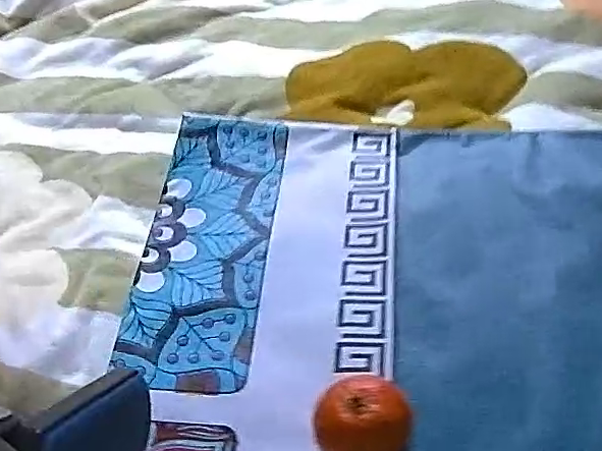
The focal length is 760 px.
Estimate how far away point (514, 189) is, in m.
0.41
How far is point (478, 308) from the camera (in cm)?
34.9
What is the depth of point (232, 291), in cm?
35.9
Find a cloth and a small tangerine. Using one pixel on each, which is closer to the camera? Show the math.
Cloth: pixel (517, 231), depth ≈ 38.5 cm
Small tangerine: pixel (361, 421), depth ≈ 27.7 cm
Depths: 27.7 < 38.5
Answer: small tangerine
